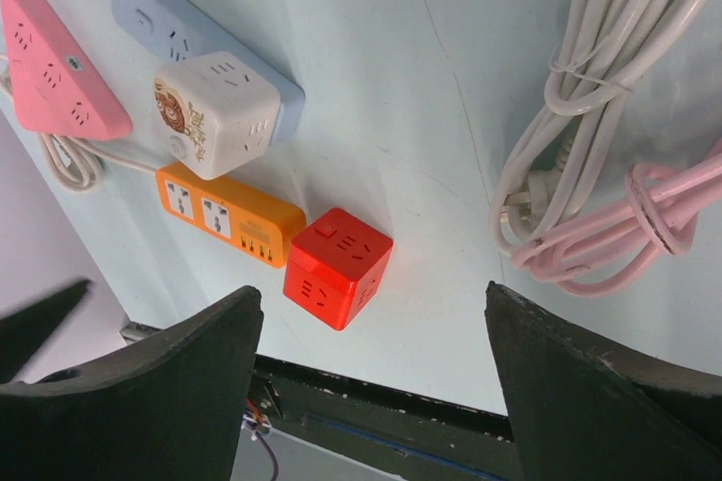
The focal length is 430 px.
Relative to my fingers, the pink power strip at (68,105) is on my left.
Right now, the red cube socket is 0.17 m from the gripper tips.
Along the tool axis, the pink power strip sits beyond the tool tip by 0.29 m.
